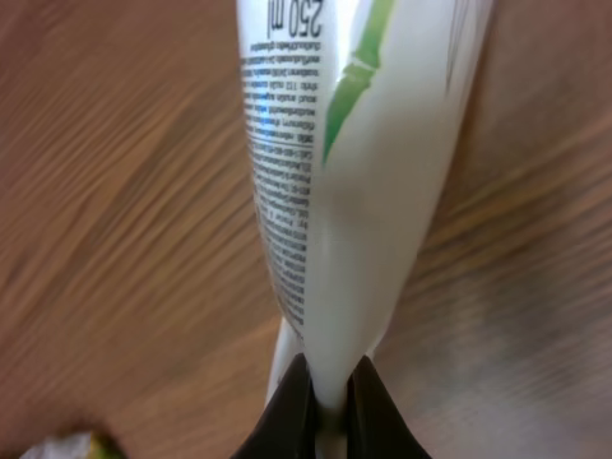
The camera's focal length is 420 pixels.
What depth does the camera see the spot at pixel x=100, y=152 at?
24.6 centimetres
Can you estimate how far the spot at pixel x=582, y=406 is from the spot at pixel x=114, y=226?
27.2 centimetres
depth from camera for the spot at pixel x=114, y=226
25.3 centimetres
